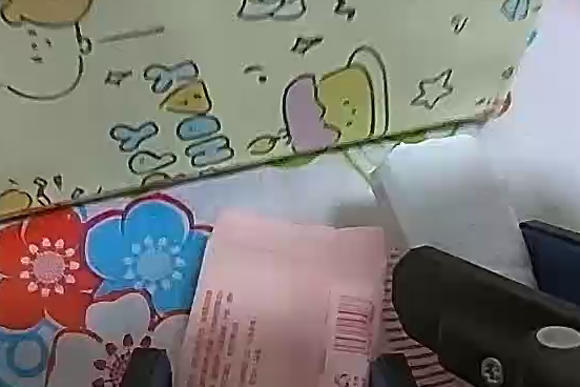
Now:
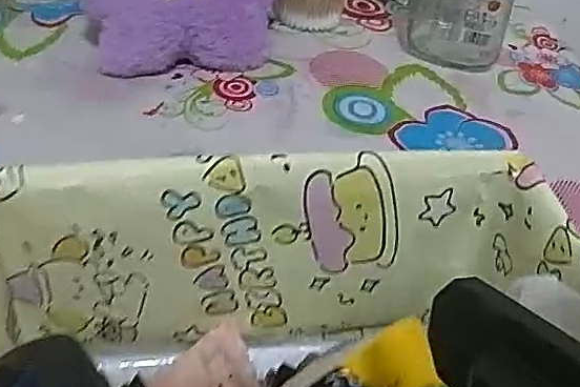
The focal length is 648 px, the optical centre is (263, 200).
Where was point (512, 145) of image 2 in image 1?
out of view
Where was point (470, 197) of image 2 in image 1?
out of view
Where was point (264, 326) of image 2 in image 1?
out of view
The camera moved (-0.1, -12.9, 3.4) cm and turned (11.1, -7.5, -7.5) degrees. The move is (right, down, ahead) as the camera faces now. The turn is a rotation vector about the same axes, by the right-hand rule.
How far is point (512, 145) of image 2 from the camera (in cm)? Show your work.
Same point in image 1: out of view, so can't triangulate
Depth by eye: about 39.0 cm
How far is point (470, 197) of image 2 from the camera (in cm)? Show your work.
Same point in image 1: out of view, so can't triangulate
Depth by eye: about 21.4 cm
